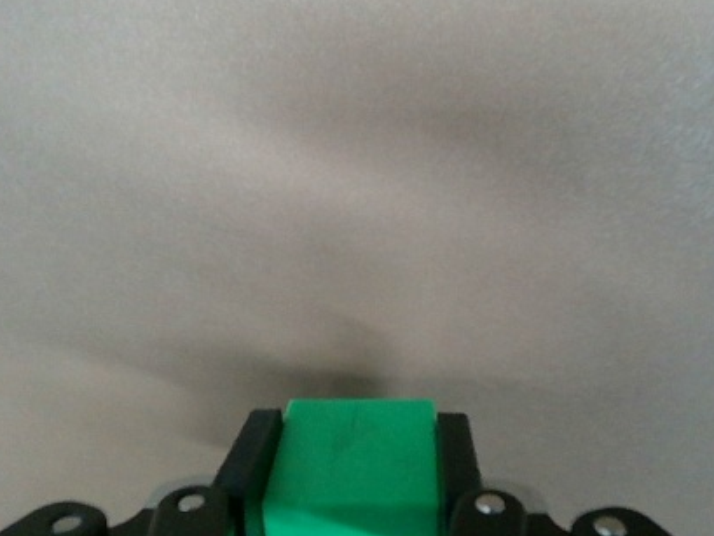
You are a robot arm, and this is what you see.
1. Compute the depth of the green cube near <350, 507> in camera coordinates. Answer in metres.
0.137 metres
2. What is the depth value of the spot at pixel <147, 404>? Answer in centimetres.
19.2 centimetres
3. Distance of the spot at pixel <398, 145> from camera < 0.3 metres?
yes
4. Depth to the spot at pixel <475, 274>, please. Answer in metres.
0.170 metres
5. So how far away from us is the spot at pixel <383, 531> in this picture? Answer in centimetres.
13.9 centimetres
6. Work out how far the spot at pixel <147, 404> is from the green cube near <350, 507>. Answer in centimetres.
7.9 centimetres
